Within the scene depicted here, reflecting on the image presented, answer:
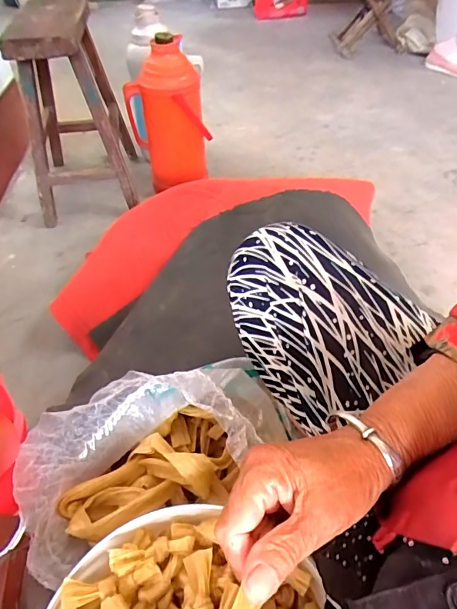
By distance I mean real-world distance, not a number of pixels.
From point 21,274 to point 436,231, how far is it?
105.6 centimetres

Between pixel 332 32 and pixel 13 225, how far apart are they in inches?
77.35

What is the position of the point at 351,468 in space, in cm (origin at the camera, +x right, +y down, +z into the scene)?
(7.0, 9.3, 24.2)

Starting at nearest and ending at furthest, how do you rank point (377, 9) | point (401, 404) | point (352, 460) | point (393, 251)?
point (352, 460) → point (401, 404) → point (393, 251) → point (377, 9)

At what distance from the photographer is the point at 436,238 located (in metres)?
1.12

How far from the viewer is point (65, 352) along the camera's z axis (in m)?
0.89

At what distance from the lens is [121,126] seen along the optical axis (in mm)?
1300

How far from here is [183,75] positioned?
3.511 ft

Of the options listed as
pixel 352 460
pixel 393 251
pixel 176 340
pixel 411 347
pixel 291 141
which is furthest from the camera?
pixel 291 141

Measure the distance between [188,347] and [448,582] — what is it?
1.572 ft

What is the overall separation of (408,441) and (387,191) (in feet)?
3.64

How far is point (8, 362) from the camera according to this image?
0.86 meters

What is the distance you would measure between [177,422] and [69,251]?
75.3 centimetres

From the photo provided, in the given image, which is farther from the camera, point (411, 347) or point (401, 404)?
point (411, 347)

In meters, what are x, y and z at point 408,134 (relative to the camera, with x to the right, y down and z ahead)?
(0.618, -0.583, 1.534)

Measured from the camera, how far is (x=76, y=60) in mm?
970

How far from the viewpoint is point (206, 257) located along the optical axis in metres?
0.77

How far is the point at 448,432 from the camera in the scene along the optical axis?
26.5 centimetres

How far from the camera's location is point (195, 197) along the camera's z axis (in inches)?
34.74

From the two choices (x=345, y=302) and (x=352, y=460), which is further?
(x=345, y=302)

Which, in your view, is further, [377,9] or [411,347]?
[377,9]

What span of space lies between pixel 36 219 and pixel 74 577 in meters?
1.04

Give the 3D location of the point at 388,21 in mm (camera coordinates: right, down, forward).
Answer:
(739, -1309, 2092)
